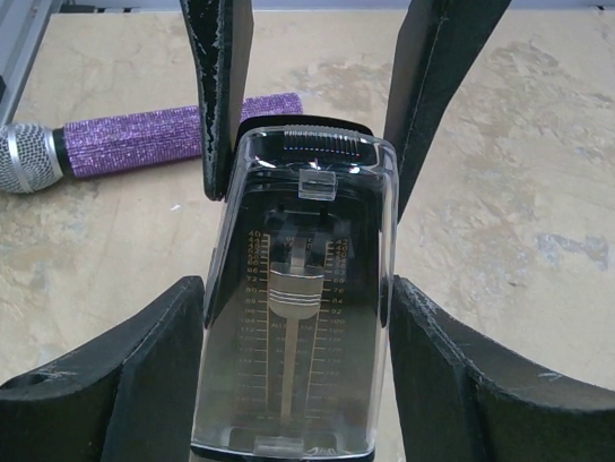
In three-dimensional space, how far apart are the point at column 20, row 261 and the point at column 531, row 117? Roughly is fine. Say it as you would aloud.
=> forty-five centimetres
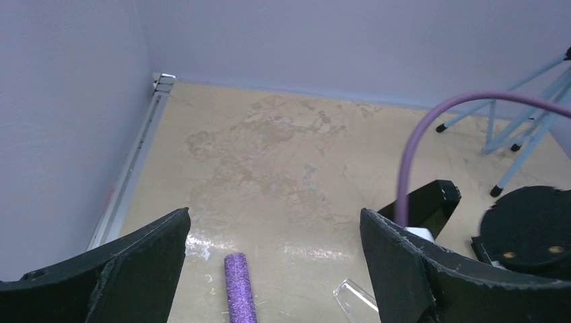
In three-dimensional space, how far apart are the point at column 127, row 276 and the point at column 520, row 28? Roughly is fine. Say it as you would aloud.
=> ninety-three centimetres
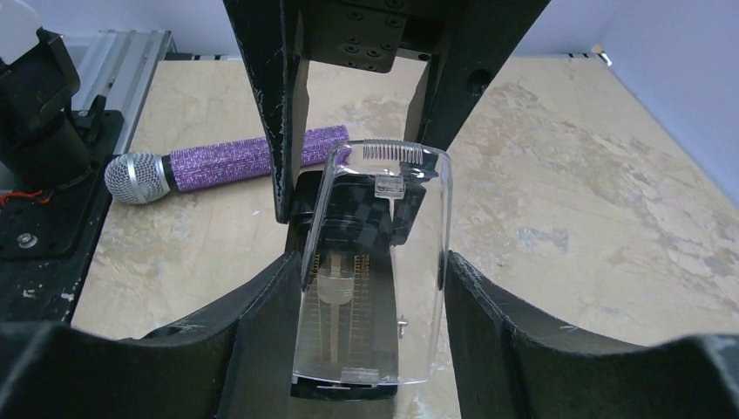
In three-dimensional space, how far apart are the point at column 582, row 121 and the point at column 406, row 230? Roughly is fine. Say it as you would aloud.
=> fifty-one centimetres
